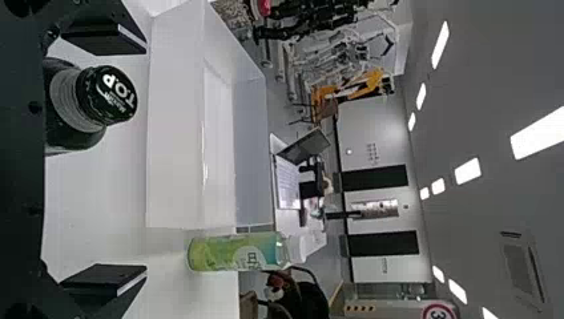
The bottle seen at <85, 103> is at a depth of 0.17m.
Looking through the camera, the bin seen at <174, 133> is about 0.38m away.
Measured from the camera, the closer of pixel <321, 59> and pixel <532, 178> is pixel <532, 178>.
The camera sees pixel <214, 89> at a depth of 0.60m.
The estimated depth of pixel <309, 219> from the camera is 1.78m.
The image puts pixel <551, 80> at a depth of 2.51m.
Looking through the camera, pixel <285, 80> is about 4.40m away.
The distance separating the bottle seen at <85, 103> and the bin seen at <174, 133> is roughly 0.21m.
